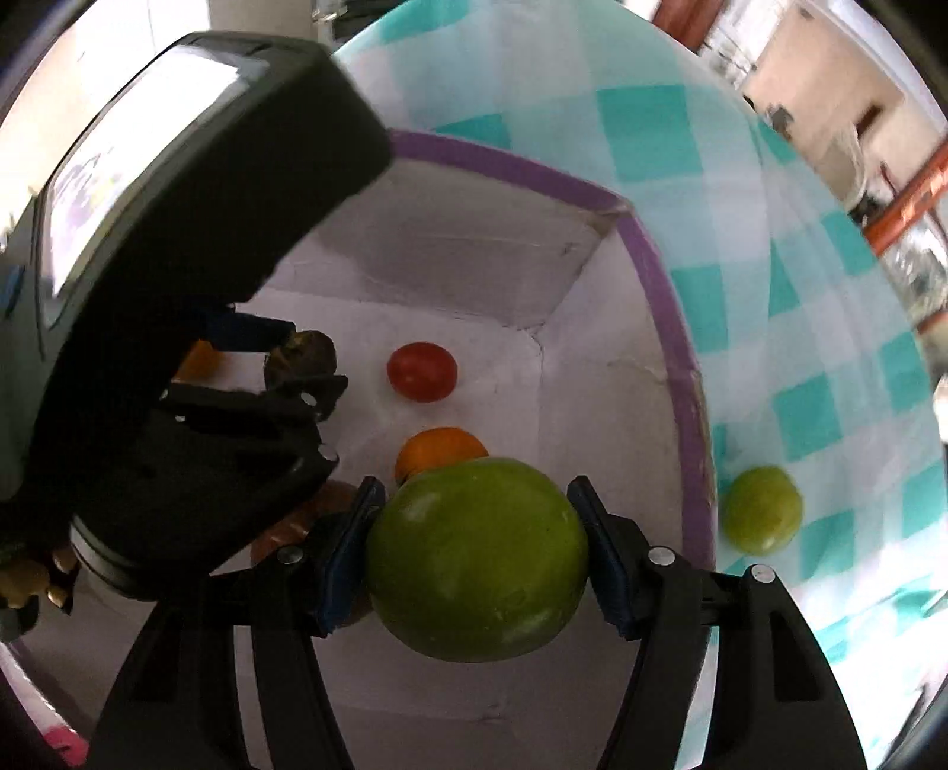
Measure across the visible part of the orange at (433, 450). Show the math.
Physical span ≈ 3.8 cm
Endpoints: (396, 462), (475, 437)
Span in the image = √((475 - 396)² + (462 - 437)²) = 83 px
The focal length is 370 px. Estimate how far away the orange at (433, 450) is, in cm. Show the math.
Depth = focal length · physical span / span in the image = 370 · 3.8 / 83 = 16.9 cm
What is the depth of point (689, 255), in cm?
18.2
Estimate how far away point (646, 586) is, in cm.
6.8
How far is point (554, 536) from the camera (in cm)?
8.2
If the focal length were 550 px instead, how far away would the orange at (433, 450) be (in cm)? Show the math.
Depth = focal length · physical span / span in the image = 550 · 3.8 / 83 = 25.2 cm
